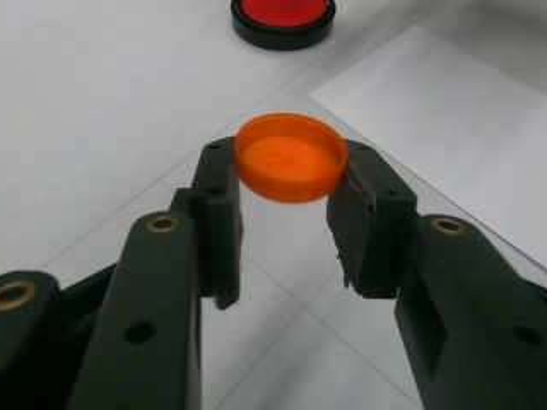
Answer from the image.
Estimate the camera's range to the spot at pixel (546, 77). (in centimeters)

23.1 centimeters

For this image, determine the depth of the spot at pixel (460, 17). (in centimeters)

26.2 centimeters

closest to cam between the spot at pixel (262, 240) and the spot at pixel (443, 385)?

the spot at pixel (443, 385)

